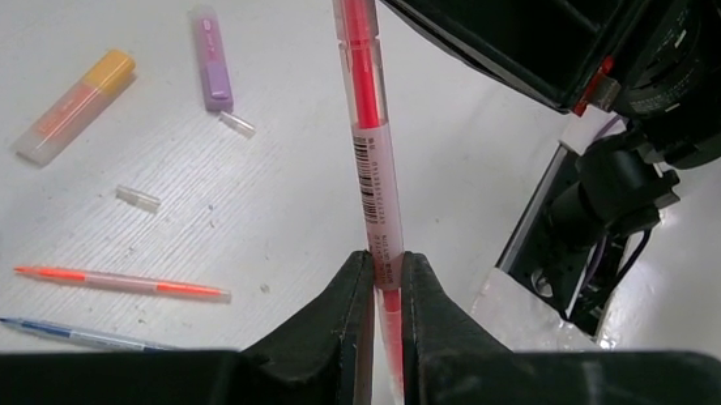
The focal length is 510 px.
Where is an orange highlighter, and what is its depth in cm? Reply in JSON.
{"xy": [102, 84], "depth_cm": 42.1}
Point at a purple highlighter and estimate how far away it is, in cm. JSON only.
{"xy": [218, 99], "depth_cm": 46.0}
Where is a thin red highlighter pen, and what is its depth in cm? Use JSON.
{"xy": [354, 12], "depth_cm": 12.3}
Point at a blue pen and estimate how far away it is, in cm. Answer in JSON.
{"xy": [47, 329], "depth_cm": 34.7}
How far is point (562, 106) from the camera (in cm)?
15.6
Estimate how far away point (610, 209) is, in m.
0.45
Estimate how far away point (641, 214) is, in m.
0.44
